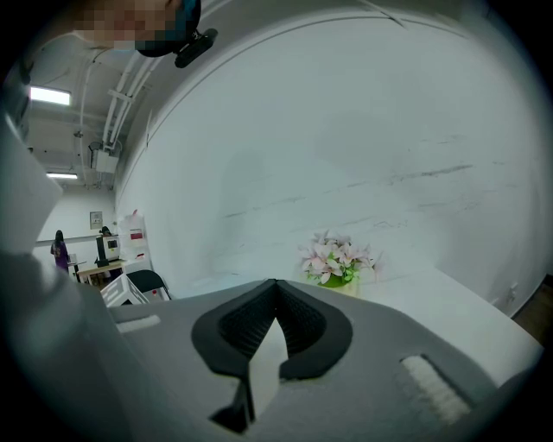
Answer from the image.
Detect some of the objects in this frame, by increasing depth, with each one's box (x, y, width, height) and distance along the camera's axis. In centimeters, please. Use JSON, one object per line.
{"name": "yellow flower pot", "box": [319, 275, 40, 23], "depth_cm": 25.6}
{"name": "pink flower bouquet", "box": [300, 230, 75, 58], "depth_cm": 25.9}

